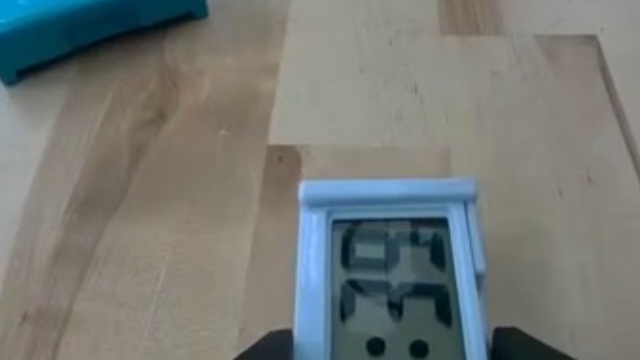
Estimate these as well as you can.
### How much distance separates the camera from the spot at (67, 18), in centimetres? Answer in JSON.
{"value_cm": 17.2}

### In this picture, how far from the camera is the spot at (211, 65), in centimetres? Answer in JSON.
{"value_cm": 17.3}

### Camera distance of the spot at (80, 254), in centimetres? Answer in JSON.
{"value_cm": 13.1}

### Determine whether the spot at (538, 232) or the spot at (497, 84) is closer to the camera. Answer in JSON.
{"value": "spot at (538, 232)"}

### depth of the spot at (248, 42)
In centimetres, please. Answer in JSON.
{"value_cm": 17.9}

